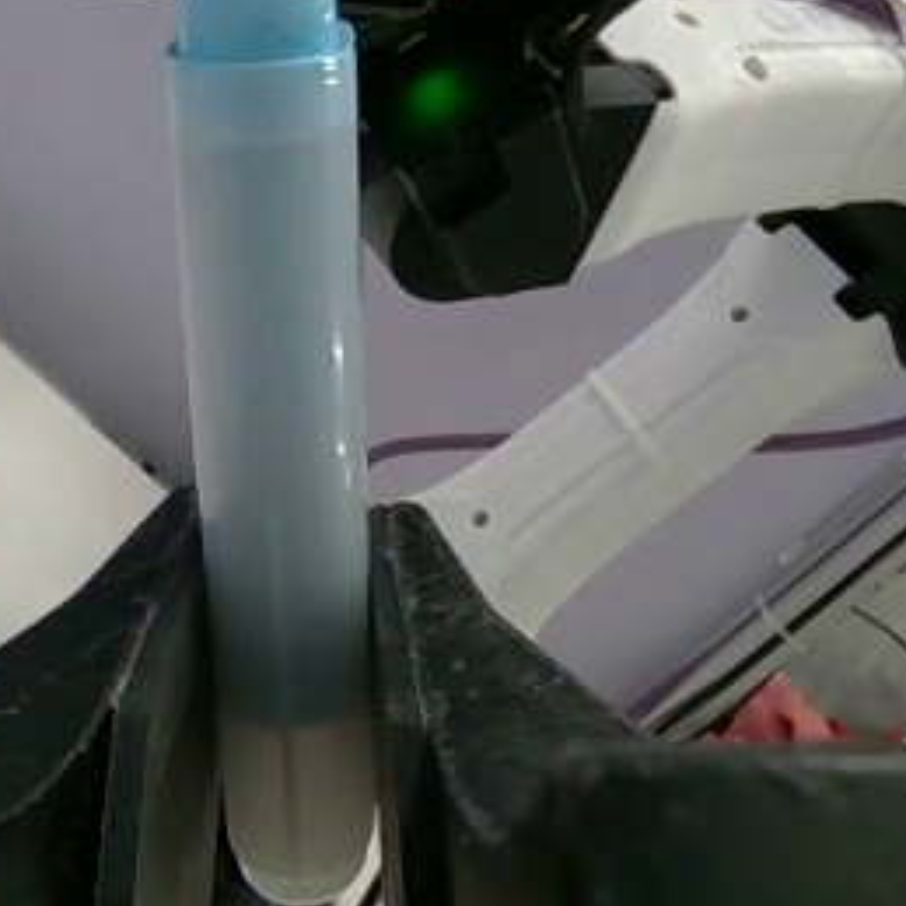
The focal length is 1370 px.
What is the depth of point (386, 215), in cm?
30.0
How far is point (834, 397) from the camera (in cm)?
48.7
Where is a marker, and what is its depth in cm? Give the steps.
Position in the image: (264, 390)
Opposite edges: (185, 294), (360, 289)
Apparent size = √((360 - 185)² + (294 - 289)²) = 175 px
Actual size ≈ 1.3 cm
Depth = focal length × actual size / apparent size = 1370 × 1.3 / 175 = 10.2 cm
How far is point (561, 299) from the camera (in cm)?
79.9
